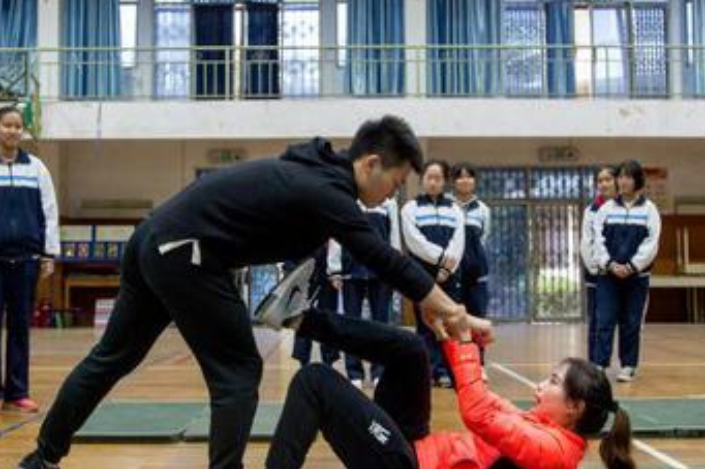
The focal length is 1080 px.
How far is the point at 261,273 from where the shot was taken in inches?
615

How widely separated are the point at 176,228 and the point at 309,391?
1.81ft

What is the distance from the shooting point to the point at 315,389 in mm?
2838

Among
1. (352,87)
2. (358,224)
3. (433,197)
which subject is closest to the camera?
(358,224)

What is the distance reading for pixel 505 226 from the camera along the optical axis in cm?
1545

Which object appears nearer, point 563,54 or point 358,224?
point 358,224

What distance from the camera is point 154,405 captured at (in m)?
5.41

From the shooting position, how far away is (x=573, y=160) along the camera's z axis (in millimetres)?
15258

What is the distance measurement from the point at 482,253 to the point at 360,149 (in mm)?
3943

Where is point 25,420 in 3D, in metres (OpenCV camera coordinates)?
(-1.50, 0.85, 4.98)

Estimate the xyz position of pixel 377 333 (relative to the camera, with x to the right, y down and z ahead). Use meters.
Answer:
(0.07, 0.26, 2.91)

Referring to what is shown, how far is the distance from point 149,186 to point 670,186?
743 cm

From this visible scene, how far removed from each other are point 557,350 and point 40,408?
542 centimetres

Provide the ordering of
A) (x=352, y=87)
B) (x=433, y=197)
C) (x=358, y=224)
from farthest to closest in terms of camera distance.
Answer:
(x=352, y=87), (x=433, y=197), (x=358, y=224)

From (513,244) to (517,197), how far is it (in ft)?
2.25

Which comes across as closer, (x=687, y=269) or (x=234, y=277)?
(x=234, y=277)

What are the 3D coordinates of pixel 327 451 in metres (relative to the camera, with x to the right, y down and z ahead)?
(-0.10, 0.84, 4.24)

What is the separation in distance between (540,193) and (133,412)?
1107cm

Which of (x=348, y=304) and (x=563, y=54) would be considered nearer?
(x=348, y=304)

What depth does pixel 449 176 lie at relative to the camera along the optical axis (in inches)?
272

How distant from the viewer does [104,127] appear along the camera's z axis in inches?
524

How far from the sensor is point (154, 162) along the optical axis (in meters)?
15.3

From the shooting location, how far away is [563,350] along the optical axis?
31.9ft
